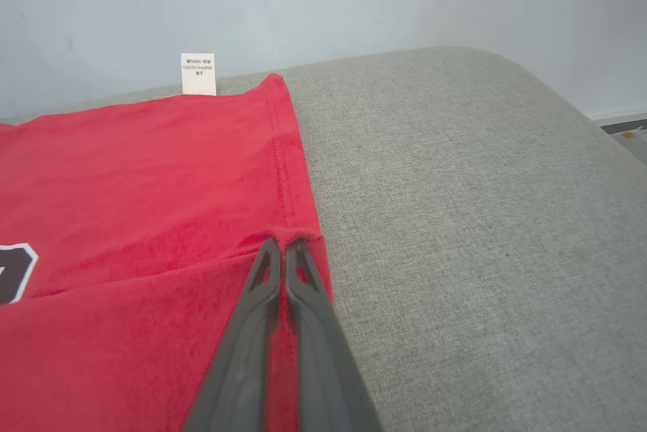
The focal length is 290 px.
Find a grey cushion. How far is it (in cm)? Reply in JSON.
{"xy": [499, 219], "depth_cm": 15.6}
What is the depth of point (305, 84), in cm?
24.2
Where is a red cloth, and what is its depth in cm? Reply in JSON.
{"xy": [145, 189], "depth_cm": 17.2}
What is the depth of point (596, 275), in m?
0.139
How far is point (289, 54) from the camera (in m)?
0.392
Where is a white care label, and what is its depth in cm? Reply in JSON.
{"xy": [199, 68], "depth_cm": 22.2}
